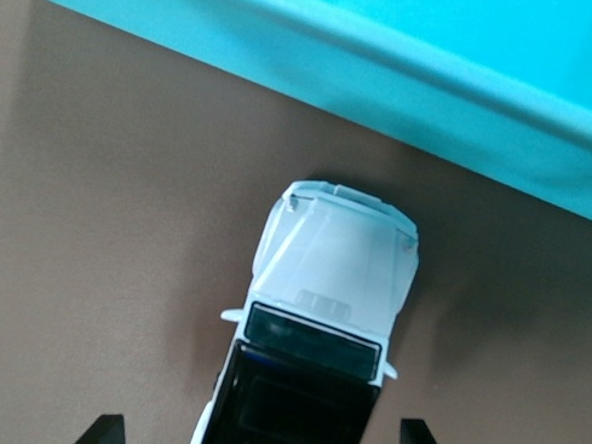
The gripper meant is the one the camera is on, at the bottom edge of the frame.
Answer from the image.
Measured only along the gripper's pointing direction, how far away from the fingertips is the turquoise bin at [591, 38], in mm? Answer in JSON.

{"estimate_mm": 15}

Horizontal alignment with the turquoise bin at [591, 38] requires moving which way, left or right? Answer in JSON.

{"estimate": "right"}

